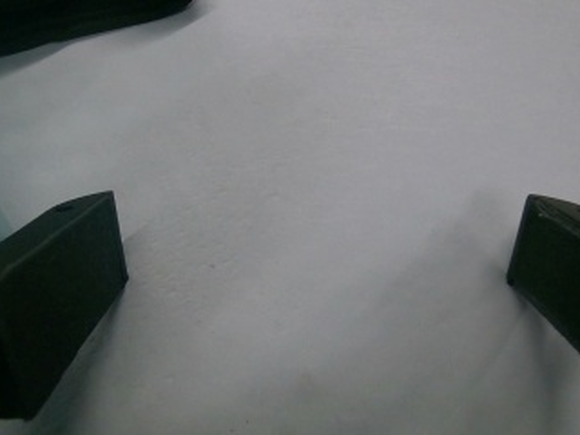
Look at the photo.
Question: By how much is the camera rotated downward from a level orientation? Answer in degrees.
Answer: 67

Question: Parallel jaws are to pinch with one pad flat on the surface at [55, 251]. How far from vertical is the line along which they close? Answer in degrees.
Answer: 82

